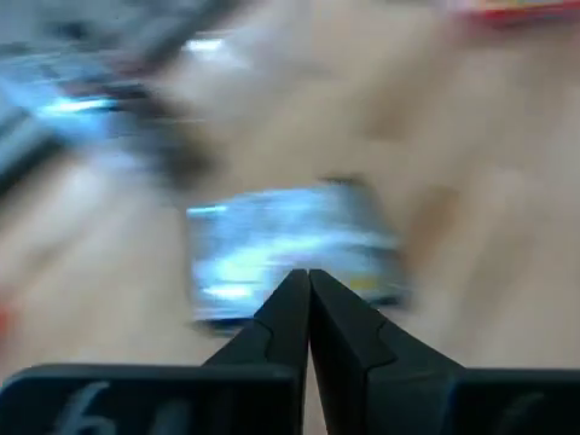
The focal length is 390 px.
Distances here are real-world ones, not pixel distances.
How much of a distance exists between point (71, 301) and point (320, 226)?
209mm

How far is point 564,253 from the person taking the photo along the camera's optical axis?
31.4 cm

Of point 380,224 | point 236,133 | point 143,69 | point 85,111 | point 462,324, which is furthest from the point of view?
point 143,69

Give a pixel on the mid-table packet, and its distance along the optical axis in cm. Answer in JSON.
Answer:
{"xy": [291, 247], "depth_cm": 28.6}

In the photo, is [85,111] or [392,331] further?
[85,111]

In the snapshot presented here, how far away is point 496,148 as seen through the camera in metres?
0.371

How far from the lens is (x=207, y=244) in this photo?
0.974ft

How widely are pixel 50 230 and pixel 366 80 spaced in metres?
0.348

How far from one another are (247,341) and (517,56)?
489 mm

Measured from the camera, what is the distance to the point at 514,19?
17.53 inches

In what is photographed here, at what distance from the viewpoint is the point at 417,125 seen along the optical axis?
0.389m

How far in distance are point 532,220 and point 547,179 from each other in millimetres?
48

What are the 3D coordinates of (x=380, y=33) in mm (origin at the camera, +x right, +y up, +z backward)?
(106, 217, -465)

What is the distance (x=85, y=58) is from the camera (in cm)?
29.3

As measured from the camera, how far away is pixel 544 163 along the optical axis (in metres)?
0.359

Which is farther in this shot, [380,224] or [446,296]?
[380,224]

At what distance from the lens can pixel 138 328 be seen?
0.295 meters

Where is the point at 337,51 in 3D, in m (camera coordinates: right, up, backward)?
(0.054, 0.191, -0.451)
